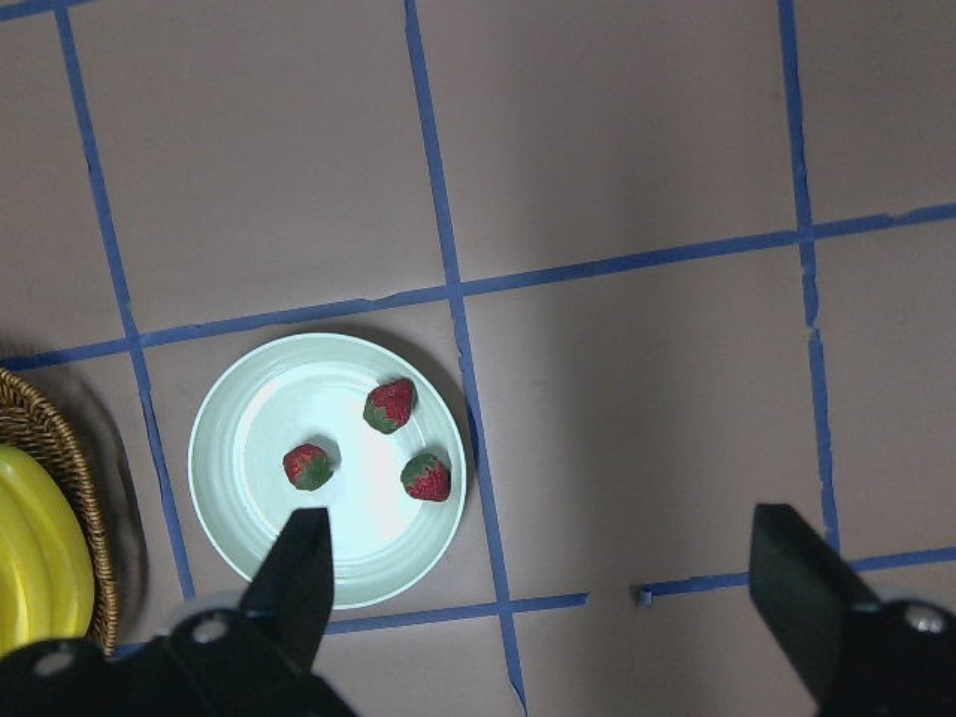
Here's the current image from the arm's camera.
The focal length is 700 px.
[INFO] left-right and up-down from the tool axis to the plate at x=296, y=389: left 6.1 in, down 2.1 in
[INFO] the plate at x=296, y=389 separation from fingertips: 14.4 in
